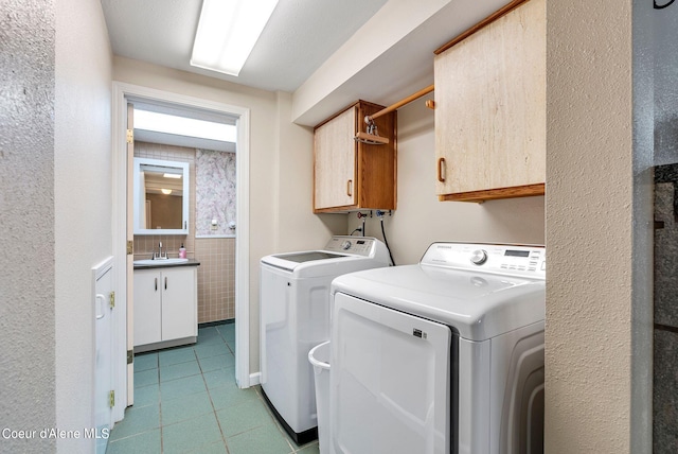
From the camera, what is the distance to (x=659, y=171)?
0.56 meters

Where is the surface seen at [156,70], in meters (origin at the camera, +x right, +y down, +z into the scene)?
(-1.24, -1.06, 2.00)

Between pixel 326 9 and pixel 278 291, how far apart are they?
1.57m

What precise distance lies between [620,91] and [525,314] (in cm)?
59

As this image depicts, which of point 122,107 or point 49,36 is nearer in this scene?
point 49,36

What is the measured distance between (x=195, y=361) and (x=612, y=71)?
10.5 ft

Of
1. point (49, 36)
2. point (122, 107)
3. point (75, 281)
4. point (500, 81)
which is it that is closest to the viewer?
point (49, 36)

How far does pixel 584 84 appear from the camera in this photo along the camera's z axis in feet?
1.92

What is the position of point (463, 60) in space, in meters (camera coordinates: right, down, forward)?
(0.54, -0.72, 1.27)

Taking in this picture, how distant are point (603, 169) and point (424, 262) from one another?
1.03 metres

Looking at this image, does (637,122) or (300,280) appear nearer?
(637,122)

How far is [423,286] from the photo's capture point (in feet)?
3.28

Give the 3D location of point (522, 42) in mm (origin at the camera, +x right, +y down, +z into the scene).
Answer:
(668, -668, 1069)

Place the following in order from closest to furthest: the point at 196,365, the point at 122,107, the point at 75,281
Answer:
the point at 75,281 < the point at 122,107 < the point at 196,365

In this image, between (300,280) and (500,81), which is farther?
(300,280)

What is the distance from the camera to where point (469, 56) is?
125 cm

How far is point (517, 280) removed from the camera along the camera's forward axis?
1079 millimetres

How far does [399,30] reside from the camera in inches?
52.2

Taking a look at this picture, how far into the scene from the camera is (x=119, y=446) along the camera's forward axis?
65.0 inches

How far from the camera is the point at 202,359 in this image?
8.98 feet

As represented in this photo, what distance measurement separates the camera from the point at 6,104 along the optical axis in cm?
49

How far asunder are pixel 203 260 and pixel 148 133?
1.49 metres

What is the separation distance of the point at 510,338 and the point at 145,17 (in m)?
2.16
